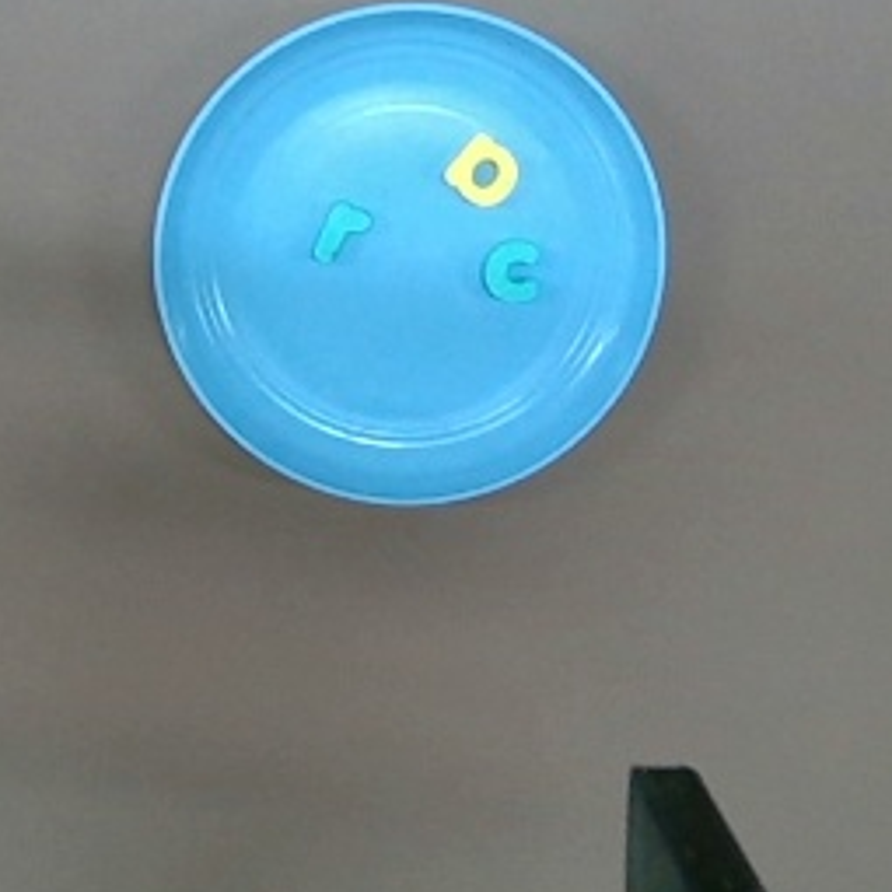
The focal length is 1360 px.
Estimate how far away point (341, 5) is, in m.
0.53
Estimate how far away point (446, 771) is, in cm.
59.2
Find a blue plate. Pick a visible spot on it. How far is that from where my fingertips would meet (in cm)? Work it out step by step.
Where the fingertips would meet: at (233, 797), depth ≈ 16.4 cm
Blue plate: at (414, 218), depth ≈ 53.8 cm
Forward = object depth - fingertip depth = 53.8 - 16.4 = 37.4 cm
Right of the fingertips ≈ 4.8 cm
Down from the fingertips ≈ -8.8 cm
Straight-line distance = √(forward² + right² + down²) = √(37.4² + 4.8² + (-8.8)²) = 38.7 cm
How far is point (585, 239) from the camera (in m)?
0.54
